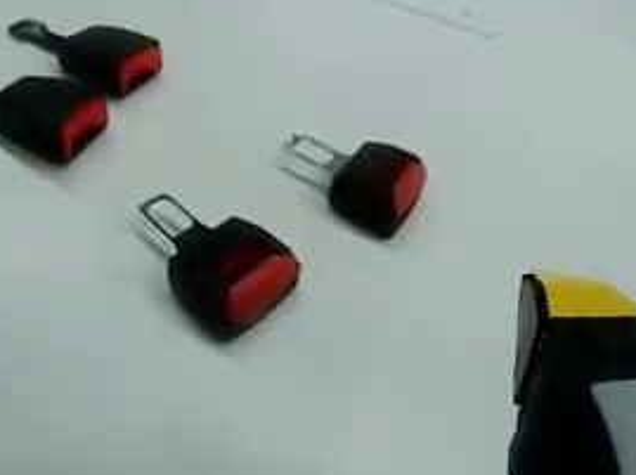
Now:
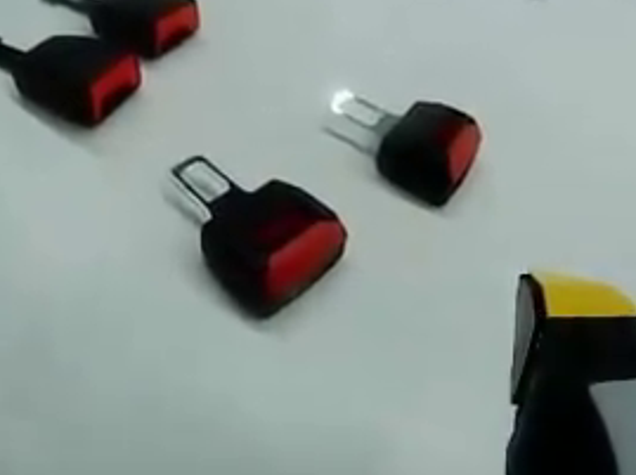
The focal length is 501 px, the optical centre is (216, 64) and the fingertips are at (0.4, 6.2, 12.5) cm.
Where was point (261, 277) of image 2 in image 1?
[223, 306]
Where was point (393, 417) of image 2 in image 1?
[345, 431]
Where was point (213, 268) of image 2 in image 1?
[179, 297]
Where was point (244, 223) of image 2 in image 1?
[207, 256]
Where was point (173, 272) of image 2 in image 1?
[141, 301]
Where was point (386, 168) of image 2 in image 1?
[337, 204]
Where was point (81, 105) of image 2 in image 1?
[52, 144]
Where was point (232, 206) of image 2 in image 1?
[196, 241]
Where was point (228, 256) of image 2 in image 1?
[192, 287]
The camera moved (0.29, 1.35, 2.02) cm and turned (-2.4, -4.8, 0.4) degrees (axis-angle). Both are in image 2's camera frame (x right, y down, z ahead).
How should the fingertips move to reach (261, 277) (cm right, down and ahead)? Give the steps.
Match in image 1: (223, 306)
Lens distortion: too large to triangulate
Estimated depth ≈ 18.3 cm
Right of the camera ≈ 1.8 cm
Down from the camera ≈ 8.4 cm
Offset = (right, down, depth) - fingertips = (1.8, 8.4, 18.3) - (0.4, 6.2, 12.5) = (1.4, 2.2, 5.8) cm
Is that point where the fingertips would close? no
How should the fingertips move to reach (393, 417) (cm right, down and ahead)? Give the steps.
Match in image 1: (345, 431)
Lens distortion: too large to triangulate
Estimated depth ≈ 14.8 cm
Right of the camera ≈ 6.8 cm
Down from the camera ≈ 13.6 cm
Offset = (right, down, depth) - fingertips = (6.8, 13.6, 14.8) - (0.4, 6.2, 12.5) = (6.4, 7.4, 2.3) cm
Is that point where the fingertips would close? no
